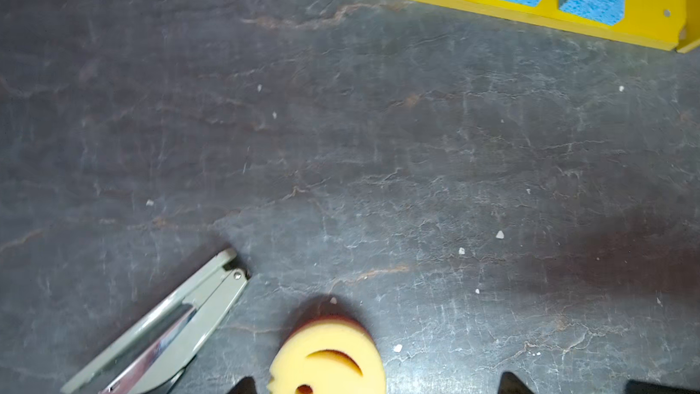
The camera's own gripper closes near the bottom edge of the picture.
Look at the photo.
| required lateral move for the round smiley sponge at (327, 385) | left |
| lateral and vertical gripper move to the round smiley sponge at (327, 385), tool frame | left by 42 millimetres, down by 135 millimetres |
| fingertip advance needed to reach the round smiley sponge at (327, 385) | 99 millimetres |
